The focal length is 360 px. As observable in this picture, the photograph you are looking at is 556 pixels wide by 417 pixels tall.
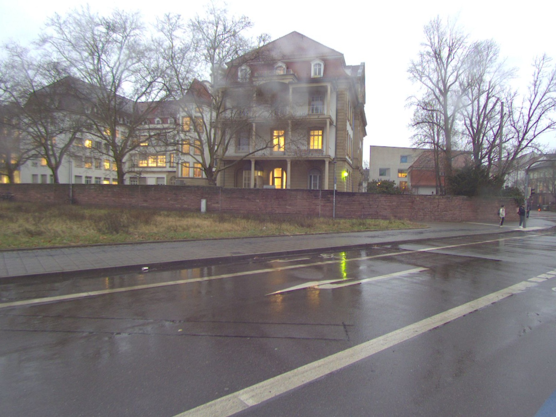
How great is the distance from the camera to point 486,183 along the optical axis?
31219 millimetres

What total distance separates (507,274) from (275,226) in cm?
1006

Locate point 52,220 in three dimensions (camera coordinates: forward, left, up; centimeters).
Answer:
(1406, 872, -46)

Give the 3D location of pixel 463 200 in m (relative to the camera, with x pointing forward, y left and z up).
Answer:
(32.01, -16.73, 0.65)

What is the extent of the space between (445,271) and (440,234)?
10.4 metres

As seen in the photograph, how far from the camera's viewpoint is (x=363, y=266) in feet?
29.4

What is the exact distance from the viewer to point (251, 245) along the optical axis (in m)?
11.7

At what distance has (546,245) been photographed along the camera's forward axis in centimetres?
1469

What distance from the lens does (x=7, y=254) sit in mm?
8633

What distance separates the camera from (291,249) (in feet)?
36.9

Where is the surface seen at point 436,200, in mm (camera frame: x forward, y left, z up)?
(31149, -13872, 636)

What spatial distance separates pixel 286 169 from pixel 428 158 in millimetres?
29878

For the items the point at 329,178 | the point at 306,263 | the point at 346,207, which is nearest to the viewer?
the point at 306,263

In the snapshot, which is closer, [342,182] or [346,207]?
[346,207]

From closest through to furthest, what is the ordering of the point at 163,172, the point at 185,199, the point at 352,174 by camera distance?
the point at 185,199
the point at 352,174
the point at 163,172

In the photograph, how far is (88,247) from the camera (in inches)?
392

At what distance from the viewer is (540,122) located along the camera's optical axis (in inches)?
1257

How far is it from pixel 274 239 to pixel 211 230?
2690 millimetres

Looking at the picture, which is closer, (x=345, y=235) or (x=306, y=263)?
(x=306, y=263)

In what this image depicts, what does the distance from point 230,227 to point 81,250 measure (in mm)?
6483

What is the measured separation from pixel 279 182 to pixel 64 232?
39.5 meters

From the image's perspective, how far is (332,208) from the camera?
1202 inches

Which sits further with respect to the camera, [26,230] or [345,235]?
[345,235]
